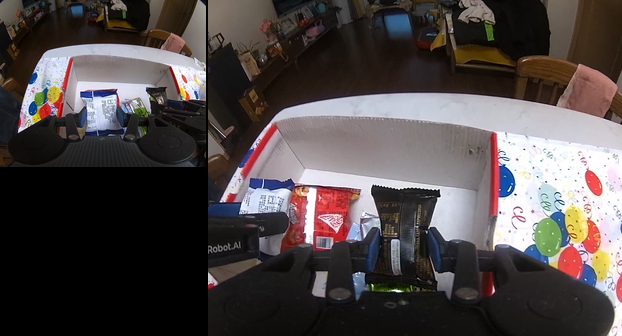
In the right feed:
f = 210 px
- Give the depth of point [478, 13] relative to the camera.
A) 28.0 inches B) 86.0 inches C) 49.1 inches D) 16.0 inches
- C
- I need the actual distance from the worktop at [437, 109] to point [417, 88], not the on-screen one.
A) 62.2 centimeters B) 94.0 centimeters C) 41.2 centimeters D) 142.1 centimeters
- D
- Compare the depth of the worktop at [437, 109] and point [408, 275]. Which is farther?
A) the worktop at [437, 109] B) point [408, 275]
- A
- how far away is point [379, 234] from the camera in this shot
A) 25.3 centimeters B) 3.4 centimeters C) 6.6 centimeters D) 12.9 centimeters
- D
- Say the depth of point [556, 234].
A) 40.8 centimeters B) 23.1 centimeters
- B
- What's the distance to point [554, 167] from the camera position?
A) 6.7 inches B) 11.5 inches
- B
